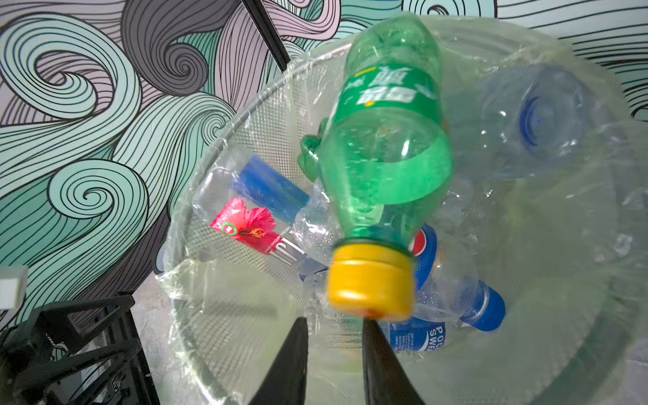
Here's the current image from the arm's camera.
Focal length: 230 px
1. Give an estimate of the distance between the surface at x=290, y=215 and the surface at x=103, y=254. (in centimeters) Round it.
64
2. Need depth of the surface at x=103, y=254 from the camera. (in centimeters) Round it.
54
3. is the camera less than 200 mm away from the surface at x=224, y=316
Yes.
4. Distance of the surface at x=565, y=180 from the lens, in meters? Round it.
0.11
